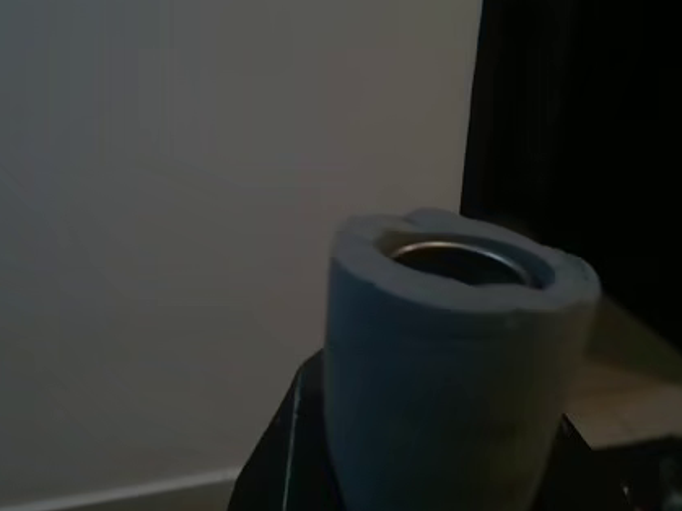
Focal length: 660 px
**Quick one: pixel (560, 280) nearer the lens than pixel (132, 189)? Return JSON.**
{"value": true}

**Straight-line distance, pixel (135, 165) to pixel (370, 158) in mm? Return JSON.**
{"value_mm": 283}

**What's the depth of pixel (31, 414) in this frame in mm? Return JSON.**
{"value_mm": 833}

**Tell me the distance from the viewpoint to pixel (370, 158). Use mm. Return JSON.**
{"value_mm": 830}

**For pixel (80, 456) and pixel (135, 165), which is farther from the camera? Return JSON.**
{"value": "pixel (80, 456)"}

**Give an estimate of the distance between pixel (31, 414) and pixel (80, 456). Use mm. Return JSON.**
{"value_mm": 89}

